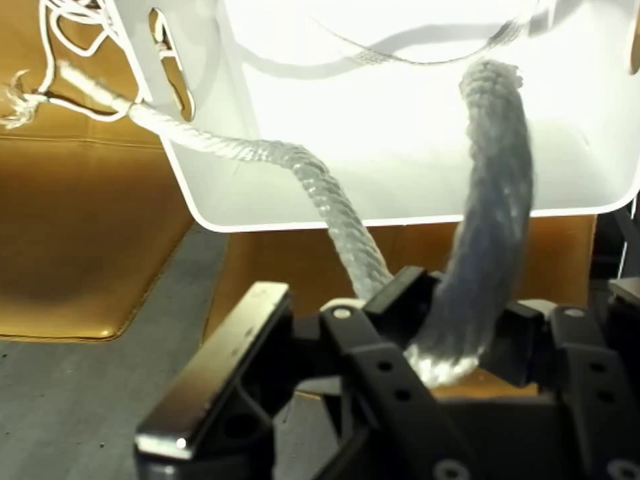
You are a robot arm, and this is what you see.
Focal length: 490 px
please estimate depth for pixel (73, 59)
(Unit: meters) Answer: around 0.605 meters
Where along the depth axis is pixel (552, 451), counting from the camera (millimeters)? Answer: around 82 millimeters
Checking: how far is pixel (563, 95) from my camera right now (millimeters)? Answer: around 481 millimeters
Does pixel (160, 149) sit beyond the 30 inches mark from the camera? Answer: no
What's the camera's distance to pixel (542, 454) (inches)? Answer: around 3.2 inches
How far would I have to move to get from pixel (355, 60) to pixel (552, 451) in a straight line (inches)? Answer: around 18.8 inches
